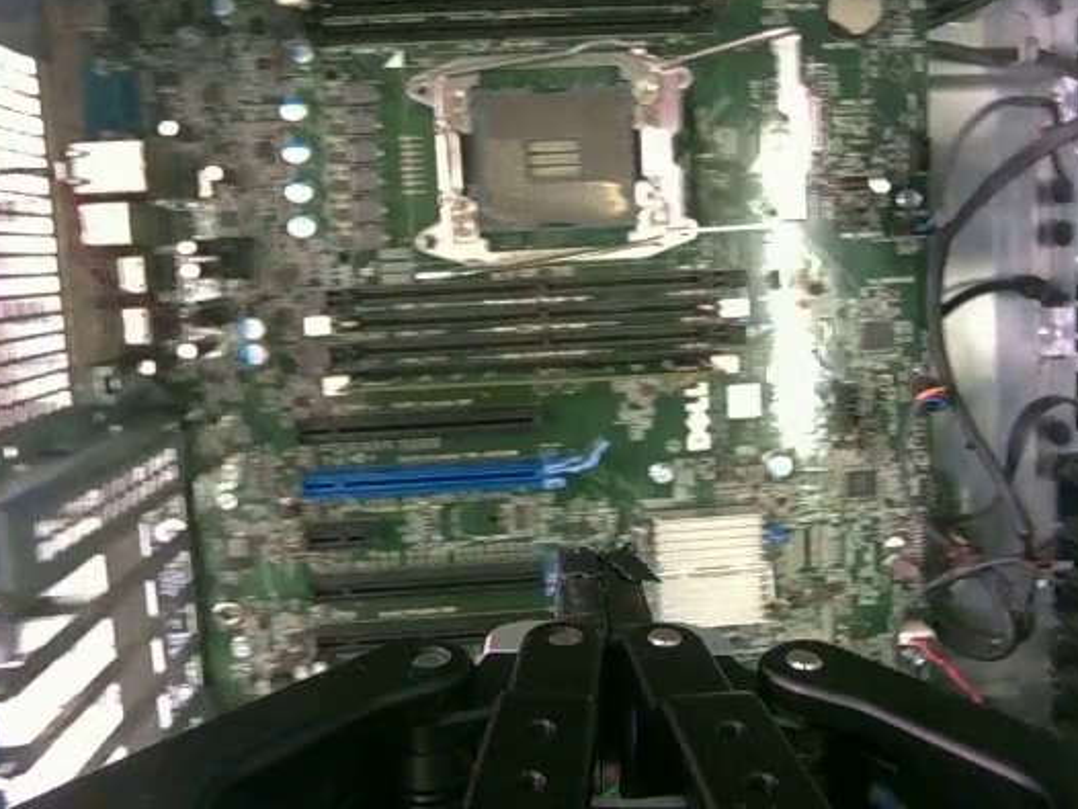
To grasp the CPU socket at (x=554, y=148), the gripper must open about 0.085 metres.
